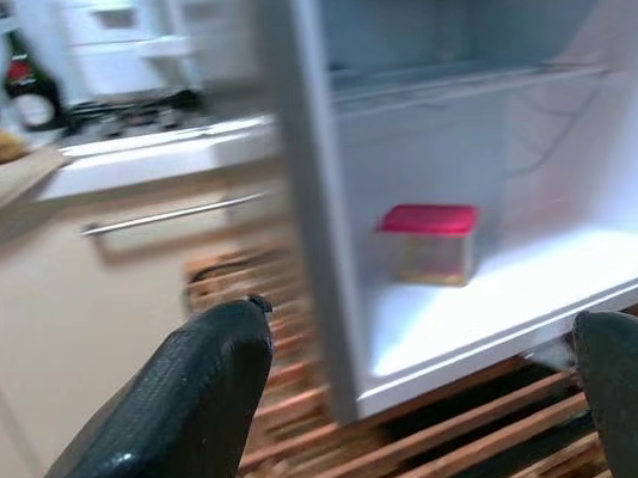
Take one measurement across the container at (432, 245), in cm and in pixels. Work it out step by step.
True size ~ 9.9 cm
Edge pixels: (376, 245), (472, 245)
Apparent size = 472 - 376 = 96 px
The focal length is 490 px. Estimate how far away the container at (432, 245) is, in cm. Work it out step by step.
Distance from the camera = focal length * true size / apparent size = 490 * 9.9 / 96 = 50.5 cm
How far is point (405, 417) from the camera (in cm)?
42.9
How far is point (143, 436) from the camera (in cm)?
5.8
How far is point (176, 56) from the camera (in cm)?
86.1
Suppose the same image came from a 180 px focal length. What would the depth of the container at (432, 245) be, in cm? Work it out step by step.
Distance from the camera = focal length * true size / apparent size = 180 * 9.9 / 96 = 18.6 cm
